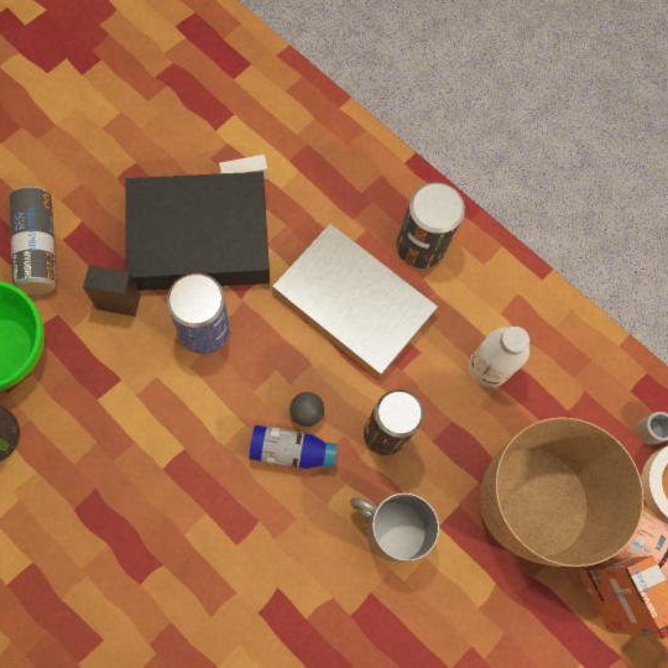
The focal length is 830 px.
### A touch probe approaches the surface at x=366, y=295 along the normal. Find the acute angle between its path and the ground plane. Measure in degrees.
90°

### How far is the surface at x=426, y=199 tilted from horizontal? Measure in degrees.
0°

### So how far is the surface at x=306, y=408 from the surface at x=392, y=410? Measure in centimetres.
13.1 centimeters

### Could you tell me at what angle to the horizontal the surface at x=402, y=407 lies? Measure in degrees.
0°

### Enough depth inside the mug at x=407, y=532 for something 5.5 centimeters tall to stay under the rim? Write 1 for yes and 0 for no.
1

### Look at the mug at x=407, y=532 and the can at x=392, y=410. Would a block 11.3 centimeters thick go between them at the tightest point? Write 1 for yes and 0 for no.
0

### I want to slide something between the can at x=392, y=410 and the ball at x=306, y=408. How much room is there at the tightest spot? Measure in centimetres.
5.2 centimeters

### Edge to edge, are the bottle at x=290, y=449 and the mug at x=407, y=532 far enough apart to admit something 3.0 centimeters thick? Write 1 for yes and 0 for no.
1

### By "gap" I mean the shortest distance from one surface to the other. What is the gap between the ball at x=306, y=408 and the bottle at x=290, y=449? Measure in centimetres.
0.8 centimeters

